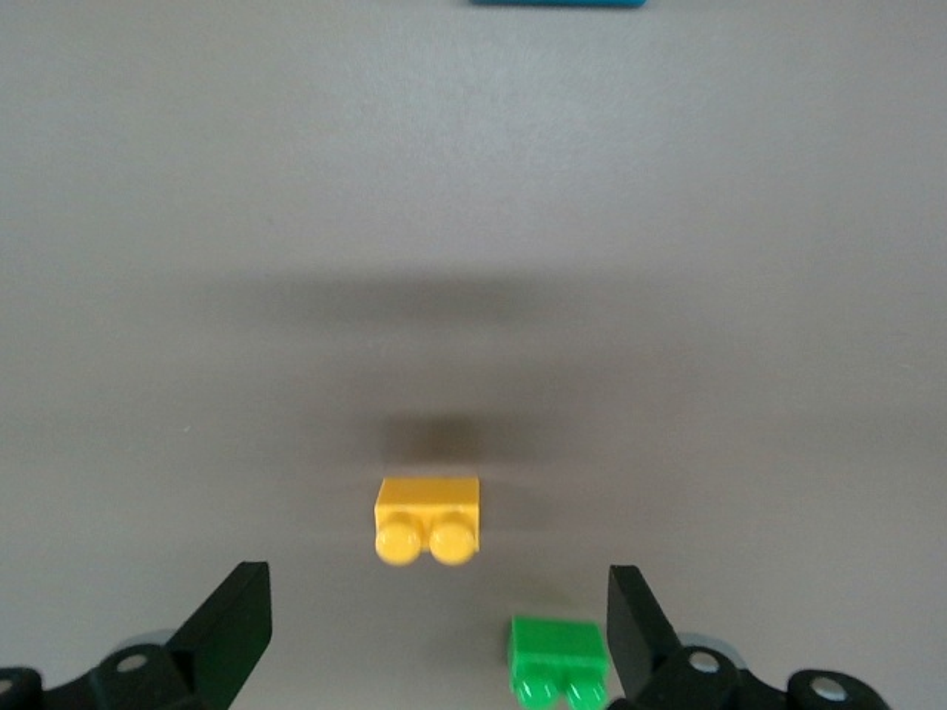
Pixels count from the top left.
Measured at the fingertips, my distance to the block at <422, 514> is 18.2cm.
